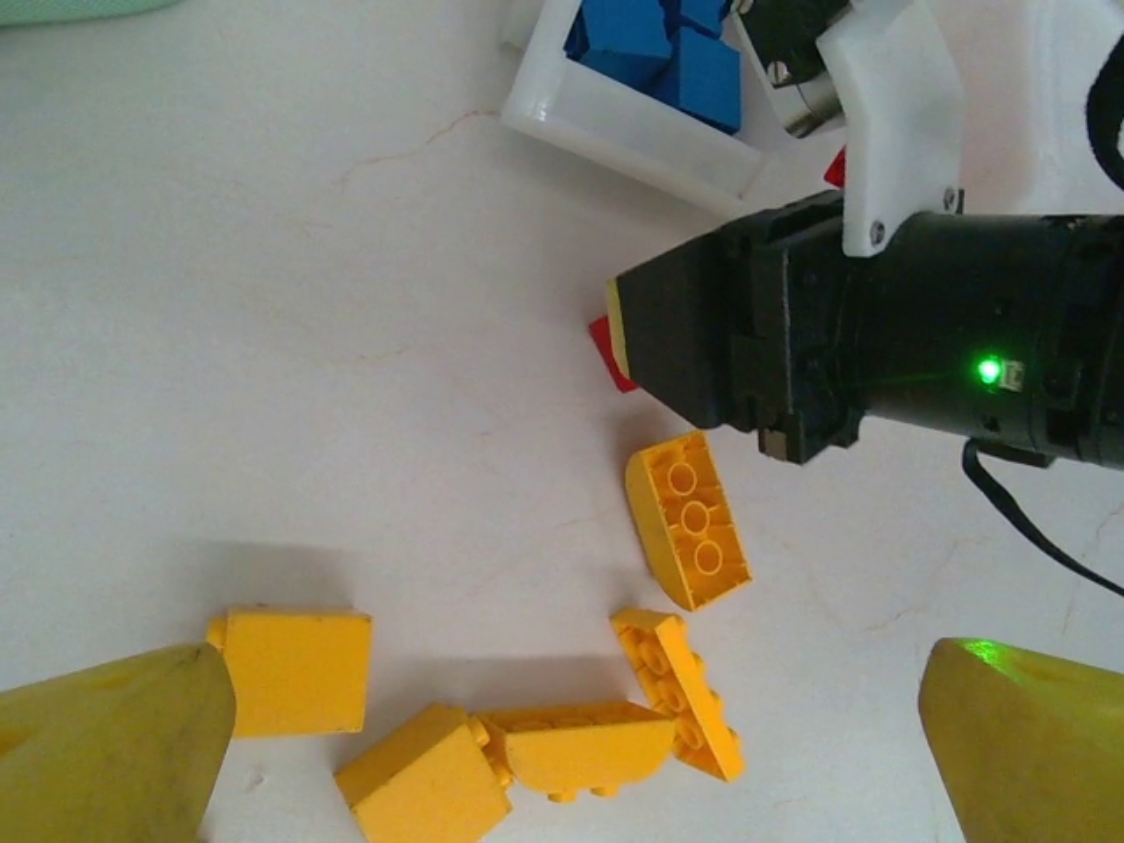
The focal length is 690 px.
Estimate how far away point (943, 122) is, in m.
0.176
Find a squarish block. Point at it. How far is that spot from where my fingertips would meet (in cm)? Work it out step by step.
Where the fingertips would meet: at (574, 677), depth: about 9.4 cm
Squarish block: at (294, 662), depth: about 18.6 cm
Ahead = object depth - fingertip depth = 18.6 - 9.4 = 9.2 cm
Right of the fingertips: about -7.4 cm
Down from the fingertips: about 3.1 cm
Straight-line distance = sqrt(ahead^2 + right^2 + down^2) = sqrt(9.2^2 + (-7.4)^2 + 3.1^2) = 12.2 cm
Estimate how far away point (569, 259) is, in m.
0.284
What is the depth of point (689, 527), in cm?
27.2
